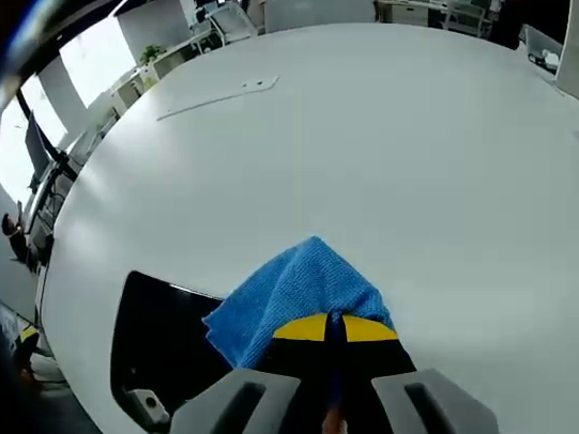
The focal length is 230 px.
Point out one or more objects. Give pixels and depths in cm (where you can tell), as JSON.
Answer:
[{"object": "cloth", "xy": [289, 297], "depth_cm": 11.0}, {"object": "thin pale strip", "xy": [219, 95], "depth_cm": 36.9}, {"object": "mirror", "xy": [155, 329]}]

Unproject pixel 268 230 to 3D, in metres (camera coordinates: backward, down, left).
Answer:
(-0.179, 0.011, 0.017)

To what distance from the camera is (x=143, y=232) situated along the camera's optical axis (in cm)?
22.3

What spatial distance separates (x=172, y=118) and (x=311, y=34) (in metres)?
0.50

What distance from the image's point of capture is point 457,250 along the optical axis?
0.416 ft

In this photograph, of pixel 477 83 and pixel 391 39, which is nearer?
pixel 477 83

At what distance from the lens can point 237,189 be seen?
0.698ft

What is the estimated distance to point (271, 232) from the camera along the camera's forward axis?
0.18m

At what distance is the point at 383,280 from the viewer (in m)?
0.13

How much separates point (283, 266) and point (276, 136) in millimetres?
168

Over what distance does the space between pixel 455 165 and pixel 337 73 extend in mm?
253

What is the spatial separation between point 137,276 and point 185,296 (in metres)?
0.08

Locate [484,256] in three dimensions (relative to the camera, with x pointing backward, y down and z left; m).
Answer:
(-0.117, 0.030, -0.140)

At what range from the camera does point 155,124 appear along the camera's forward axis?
401mm

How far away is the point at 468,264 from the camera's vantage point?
119mm

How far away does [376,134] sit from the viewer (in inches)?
8.19

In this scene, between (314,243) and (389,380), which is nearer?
(389,380)
